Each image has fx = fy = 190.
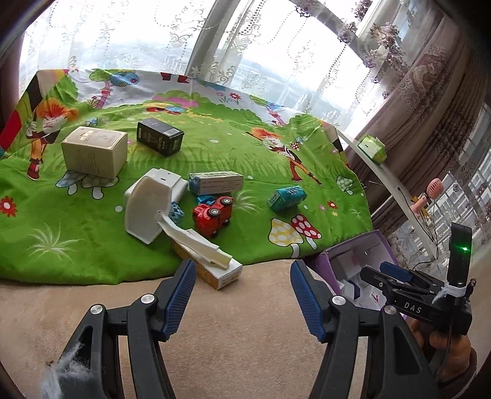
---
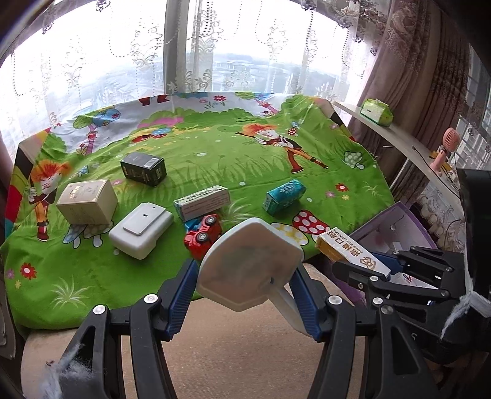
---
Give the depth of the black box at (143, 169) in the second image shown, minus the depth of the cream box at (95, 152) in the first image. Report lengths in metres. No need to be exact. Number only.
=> 0.10
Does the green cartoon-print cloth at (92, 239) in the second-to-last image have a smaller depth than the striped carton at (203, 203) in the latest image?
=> Yes.
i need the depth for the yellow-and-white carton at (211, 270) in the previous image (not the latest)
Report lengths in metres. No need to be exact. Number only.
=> 0.15
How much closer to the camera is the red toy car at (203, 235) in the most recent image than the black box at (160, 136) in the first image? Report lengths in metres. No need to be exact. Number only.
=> 0.06
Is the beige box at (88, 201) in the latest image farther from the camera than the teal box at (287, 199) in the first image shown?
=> No.
